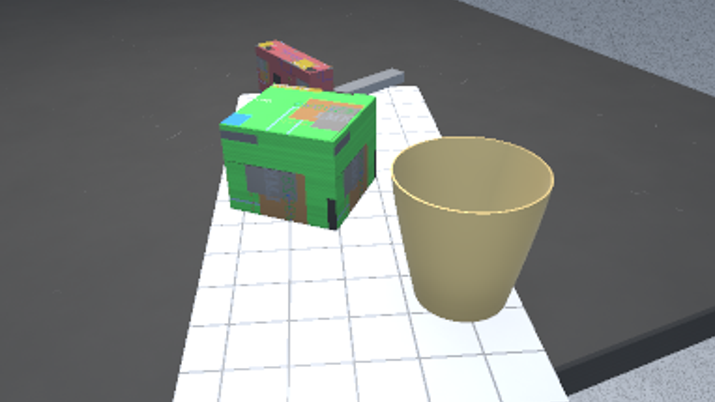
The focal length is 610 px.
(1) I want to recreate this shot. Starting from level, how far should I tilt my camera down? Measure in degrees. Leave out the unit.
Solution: 32
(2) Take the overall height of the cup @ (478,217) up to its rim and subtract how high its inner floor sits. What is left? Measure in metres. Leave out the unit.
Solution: 0.088
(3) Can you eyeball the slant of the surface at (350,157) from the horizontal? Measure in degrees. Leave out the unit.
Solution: 90
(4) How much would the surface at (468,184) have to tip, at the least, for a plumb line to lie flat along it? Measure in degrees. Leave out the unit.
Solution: 10
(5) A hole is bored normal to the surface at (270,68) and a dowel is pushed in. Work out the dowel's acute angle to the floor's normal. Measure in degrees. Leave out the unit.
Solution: 90
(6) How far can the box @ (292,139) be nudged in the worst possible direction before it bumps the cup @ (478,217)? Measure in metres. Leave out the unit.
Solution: 0.063
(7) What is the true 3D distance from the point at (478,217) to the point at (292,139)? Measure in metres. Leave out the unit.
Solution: 0.170
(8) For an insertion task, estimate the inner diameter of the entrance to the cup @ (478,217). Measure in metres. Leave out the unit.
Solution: 0.092
